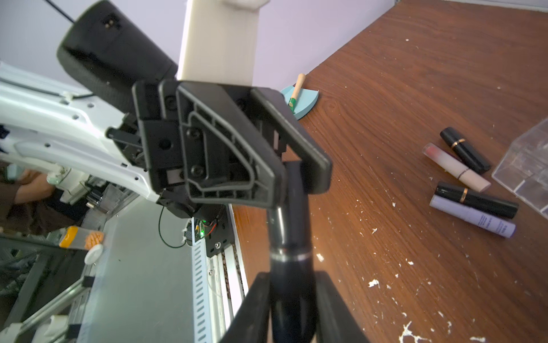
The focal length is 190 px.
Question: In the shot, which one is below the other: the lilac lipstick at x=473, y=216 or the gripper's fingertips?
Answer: In the shot, the gripper's fingertips are below the lilac lipstick at x=473, y=216.

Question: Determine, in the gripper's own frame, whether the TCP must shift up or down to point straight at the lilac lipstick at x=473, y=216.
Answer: In the gripper's frame, the vertical direction toward the lilac lipstick at x=473, y=216 is down.

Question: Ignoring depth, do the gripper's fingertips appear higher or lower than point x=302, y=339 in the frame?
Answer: The gripper's fingertips are higher in the frame.

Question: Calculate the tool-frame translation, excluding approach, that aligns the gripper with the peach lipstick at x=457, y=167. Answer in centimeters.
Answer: Move 25.1 centimeters to the right and 3.1 centimeters down.

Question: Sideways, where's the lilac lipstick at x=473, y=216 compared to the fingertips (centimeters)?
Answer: My estimate is 24.0 centimeters to the right.

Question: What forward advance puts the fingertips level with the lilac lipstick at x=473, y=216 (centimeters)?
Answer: 13.4 centimeters forward.

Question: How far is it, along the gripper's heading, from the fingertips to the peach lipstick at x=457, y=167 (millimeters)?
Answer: About 192 millimeters, forward only.

